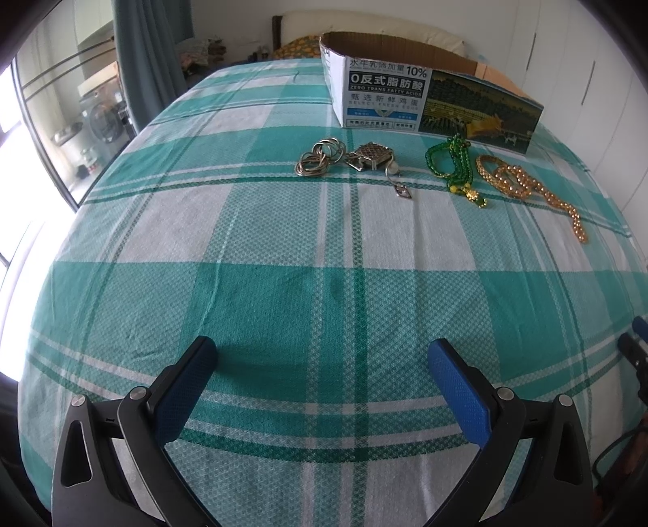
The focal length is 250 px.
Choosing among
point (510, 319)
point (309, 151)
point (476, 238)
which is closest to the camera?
point (510, 319)

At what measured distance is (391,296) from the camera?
0.13 metres

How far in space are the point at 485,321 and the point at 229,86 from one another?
20.15 inches

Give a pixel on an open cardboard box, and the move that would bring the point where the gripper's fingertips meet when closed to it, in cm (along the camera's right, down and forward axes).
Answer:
(425, 97), offset (10.6, -21.0, 6.6)

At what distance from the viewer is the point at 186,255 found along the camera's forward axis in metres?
0.14

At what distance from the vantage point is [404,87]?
0.19 m

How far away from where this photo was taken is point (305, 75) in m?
0.37

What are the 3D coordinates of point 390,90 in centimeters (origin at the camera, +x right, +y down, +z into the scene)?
(6.8, -17.5, 19.3)

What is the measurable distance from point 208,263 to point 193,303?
2.6 centimetres

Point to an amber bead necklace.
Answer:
[523,185]

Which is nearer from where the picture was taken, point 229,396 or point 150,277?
point 229,396

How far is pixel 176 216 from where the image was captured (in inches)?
6.33

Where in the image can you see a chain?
(375,158)

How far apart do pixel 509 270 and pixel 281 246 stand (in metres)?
0.15

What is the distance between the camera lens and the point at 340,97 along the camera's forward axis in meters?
0.20

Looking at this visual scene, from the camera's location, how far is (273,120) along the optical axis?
0.801 ft

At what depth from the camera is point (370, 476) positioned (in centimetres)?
7.9

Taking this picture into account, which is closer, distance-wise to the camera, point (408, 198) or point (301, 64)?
point (408, 198)

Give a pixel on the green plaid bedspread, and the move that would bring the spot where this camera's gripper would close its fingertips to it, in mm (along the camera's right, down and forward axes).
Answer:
(282, 243), offset (-23, -50, 16)

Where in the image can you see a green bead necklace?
(455,166)

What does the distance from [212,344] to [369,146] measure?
185 mm

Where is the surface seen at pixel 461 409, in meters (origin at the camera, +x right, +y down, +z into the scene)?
(0.050, 0.051, 0.070)
